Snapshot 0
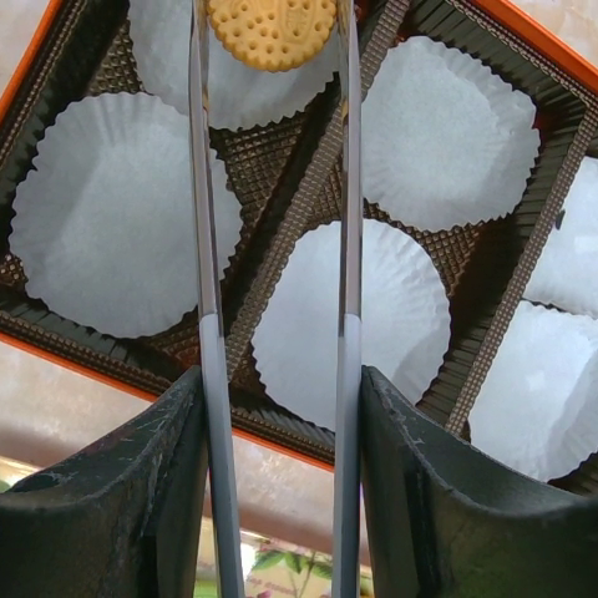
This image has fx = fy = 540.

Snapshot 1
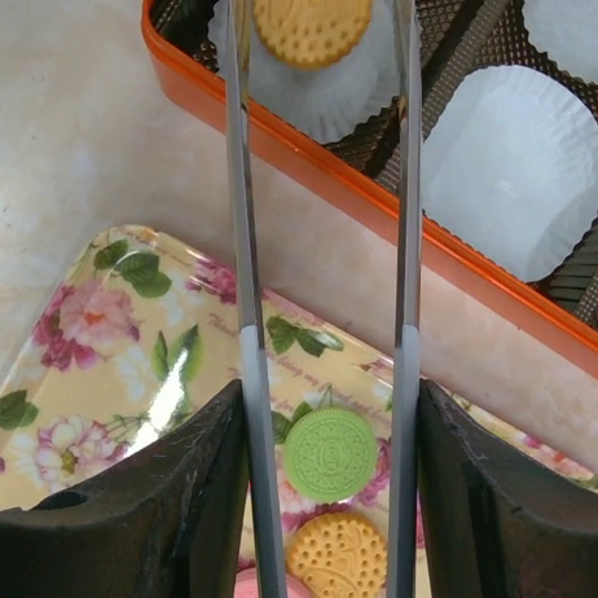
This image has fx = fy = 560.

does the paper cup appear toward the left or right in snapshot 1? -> right
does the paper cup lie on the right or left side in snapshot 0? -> left
